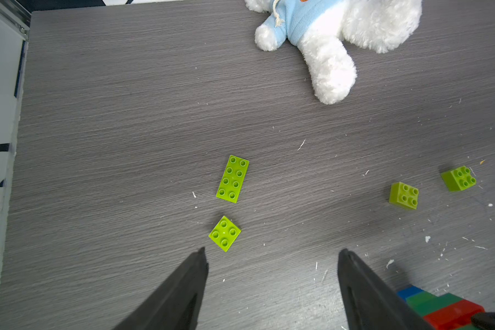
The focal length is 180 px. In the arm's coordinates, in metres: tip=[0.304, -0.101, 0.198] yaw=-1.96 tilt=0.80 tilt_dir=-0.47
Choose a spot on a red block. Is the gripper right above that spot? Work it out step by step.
Red block: pixel (446, 308)
Going straight down, the gripper lands at: (259, 239)
Offset right in the picture ≈ 0.211 m
Offset up in the picture ≈ -0.068 m
Picture right, in the arm's axes = (cos(yaw), sin(yaw)) = (cos(-1.96), sin(-1.96)) = (-0.379, -0.925)
Picture up, in the arm's axes = (-sin(yaw), cos(yaw)) = (0.925, -0.379)
Move = offset right · picture right + offset up · picture up = 0.211 · (-0.379, -0.925) + (-0.068) · (0.925, -0.379) = (-0.143, -0.169) m
Target = tip + move = (0.304, -0.101) + (-0.143, -0.169) = (0.161, -0.270) m
Length of the move = √((-0.143)² + (-0.169)²) = 0.221 m
Lined up (within 0.02 m)? 0.221 ≥ 0.02, so no
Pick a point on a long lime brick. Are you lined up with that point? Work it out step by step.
Long lime brick: pixel (233, 179)
Going straight down, the gripper lands at: (259, 239)
Offset right in the picture ≈ -0.041 m
Offset up in the picture ≈ 0.079 m
Picture right, in the arm's axes = (cos(yaw), sin(yaw)) = (cos(-1.96), sin(-1.96)) = (-0.379, -0.925)
Picture up, in the arm's axes = (-sin(yaw), cos(yaw)) = (0.925, -0.379)
Move = offset right · picture right + offset up · picture up = -0.041 · (-0.379, -0.925) + 0.079 · (0.925, -0.379) = (0.089, 0.008) m
Target = tip + move = (0.304, -0.101) + (0.089, 0.008) = (0.393, -0.093) m
Length of the move = √(0.089² + 0.008²) = 0.089 m
Lined up (within 0.02 m)? 0.089 ≥ 0.02, so no
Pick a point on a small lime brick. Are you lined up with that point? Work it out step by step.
Small lime brick: pixel (224, 234)
Going straight down, the gripper lands at: (259, 239)
Offset right in the picture ≈ -0.047 m
Offset up in the picture ≈ 0.007 m
Picture right, in the arm's axes = (cos(yaw), sin(yaw)) = (cos(-1.96), sin(-1.96)) = (-0.379, -0.925)
Picture up, in the arm's axes = (-sin(yaw), cos(yaw)) = (0.925, -0.379)
Move = offset right · picture right + offset up · picture up = -0.047 · (-0.379, -0.925) + 0.007 · (0.925, -0.379) = (0.024, 0.041) m
Target = tip + move = (0.304, -0.101) + (0.024, 0.041) = (0.328, -0.060) m
Length of the move = √(0.024² + 0.041²) = 0.048 m
Lined up (within 0.02 m)? 0.048 ≥ 0.02, so no
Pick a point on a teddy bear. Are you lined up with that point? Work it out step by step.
Teddy bear: pixel (343, 35)
Going straight down, the gripper lands at: (259, 239)
Offset right in the picture ≈ 0.140 m
Offset up in the picture ≈ 0.308 m
Picture right, in the arm's axes = (cos(yaw), sin(yaw)) = (cos(-1.96), sin(-1.96)) = (-0.379, -0.925)
Picture up, in the arm's axes = (-sin(yaw), cos(yaw)) = (0.925, -0.379)
Move = offset right · picture right + offset up · picture up = 0.140 · (-0.379, -0.925) + 0.308 · (0.925, -0.379) = (0.232, -0.246) m
Target = tip + move = (0.304, -0.101) + (0.232, -0.246) = (0.536, -0.347) m
Length of the move = √(0.232² + (-0.246)²) = 0.338 m
Lined up (within 0.02 m)? 0.338 ≥ 0.02, so no
